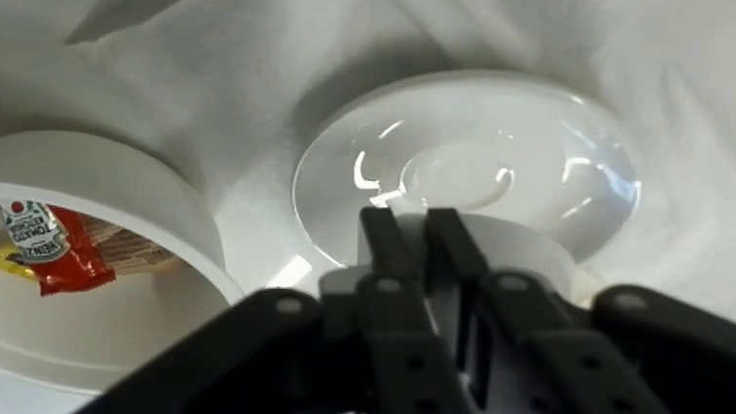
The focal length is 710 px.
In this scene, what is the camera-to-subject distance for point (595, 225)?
268 millimetres

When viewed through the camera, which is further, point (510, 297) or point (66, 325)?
point (66, 325)

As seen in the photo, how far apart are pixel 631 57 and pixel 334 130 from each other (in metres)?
0.094

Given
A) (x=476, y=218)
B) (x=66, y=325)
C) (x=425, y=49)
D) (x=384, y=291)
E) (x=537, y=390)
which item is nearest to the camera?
(x=537, y=390)

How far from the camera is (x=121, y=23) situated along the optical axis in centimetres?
21.4

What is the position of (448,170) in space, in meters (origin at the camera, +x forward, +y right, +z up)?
(0.258, 0.028, 0.013)

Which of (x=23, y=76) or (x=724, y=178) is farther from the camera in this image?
(x=724, y=178)

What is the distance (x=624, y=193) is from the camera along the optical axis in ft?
0.832

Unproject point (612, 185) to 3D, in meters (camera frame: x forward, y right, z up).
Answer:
(0.252, 0.082, 0.008)

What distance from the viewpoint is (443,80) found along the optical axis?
217mm

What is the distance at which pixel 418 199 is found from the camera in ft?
0.886

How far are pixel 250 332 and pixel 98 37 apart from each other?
0.485 ft

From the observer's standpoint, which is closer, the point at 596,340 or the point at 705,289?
the point at 596,340

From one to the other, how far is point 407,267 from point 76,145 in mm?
153

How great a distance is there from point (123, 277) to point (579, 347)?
257 millimetres

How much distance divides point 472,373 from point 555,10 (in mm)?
120

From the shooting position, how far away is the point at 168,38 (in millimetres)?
219

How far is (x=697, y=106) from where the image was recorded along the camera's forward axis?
0.241 metres

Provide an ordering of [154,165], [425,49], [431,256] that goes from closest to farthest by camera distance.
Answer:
[431,256] < [425,49] < [154,165]

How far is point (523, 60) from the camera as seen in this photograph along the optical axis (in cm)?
22.5

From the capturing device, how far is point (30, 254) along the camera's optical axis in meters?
0.274

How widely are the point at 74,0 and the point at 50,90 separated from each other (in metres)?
0.042

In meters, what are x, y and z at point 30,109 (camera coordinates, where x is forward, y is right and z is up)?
(0.244, -0.122, 0.035)
